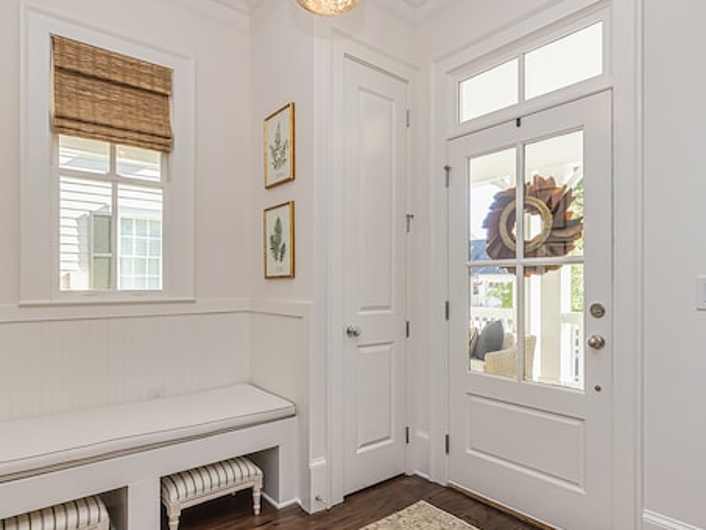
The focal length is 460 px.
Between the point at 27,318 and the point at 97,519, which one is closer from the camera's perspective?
the point at 97,519

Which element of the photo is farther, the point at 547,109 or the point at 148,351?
the point at 148,351

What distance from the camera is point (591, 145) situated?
6.78 feet

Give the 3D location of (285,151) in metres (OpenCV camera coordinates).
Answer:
(-0.39, -0.66, 2.69)

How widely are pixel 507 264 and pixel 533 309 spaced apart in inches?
10.6

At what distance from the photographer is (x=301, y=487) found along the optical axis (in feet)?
8.21

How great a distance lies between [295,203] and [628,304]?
1.73m

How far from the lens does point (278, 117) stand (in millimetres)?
2773

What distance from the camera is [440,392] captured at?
2.75 meters

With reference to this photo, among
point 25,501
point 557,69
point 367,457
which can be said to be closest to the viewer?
point 25,501

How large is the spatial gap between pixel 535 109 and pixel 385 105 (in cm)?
91

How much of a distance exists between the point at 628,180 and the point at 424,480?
2023 mm

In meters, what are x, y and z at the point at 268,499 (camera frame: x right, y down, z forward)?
(-0.47, 1.31, 2.56)

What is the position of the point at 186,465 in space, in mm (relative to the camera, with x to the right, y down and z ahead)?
(-786, 948, 2179)

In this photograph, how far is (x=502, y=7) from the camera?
95.4 inches

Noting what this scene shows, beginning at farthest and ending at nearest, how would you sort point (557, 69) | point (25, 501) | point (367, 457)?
point (367, 457)
point (557, 69)
point (25, 501)

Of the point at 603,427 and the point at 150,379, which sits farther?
the point at 150,379

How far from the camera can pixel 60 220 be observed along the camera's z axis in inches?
95.9

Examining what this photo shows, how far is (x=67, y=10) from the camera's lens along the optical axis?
96.6 inches

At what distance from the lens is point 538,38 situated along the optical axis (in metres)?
2.28

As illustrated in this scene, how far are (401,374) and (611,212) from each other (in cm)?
150

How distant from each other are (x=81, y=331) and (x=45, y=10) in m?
1.66

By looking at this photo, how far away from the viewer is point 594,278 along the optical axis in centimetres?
204
